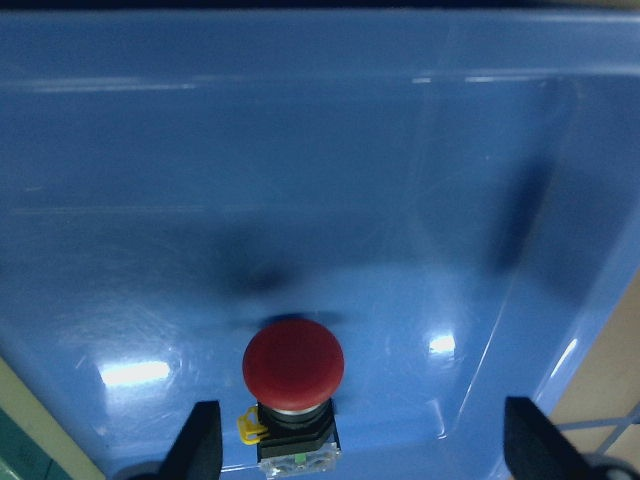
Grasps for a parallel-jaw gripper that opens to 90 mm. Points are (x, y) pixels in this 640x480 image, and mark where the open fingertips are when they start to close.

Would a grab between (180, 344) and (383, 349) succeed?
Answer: Yes

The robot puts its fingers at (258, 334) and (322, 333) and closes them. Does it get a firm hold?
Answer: No

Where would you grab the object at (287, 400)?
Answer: [[193, 353], [382, 330]]

